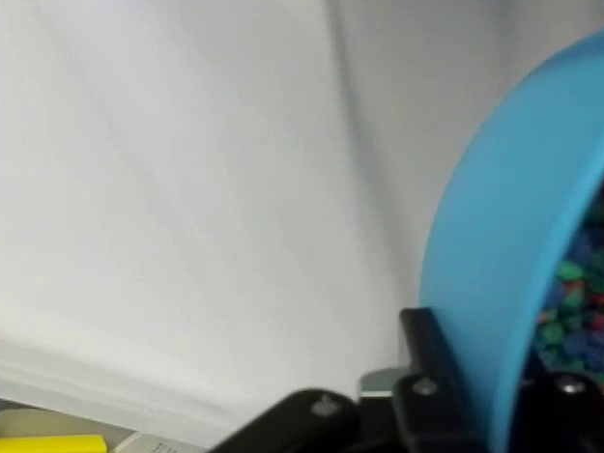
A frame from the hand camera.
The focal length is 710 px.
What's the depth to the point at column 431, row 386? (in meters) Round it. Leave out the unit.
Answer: 0.12
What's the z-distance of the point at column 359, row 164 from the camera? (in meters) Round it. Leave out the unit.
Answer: 0.38
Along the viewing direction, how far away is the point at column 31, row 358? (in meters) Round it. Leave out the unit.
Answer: 0.31
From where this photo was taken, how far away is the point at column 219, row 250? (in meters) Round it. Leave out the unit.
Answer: 0.35
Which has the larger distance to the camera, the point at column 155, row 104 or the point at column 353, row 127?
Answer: point at column 353, row 127
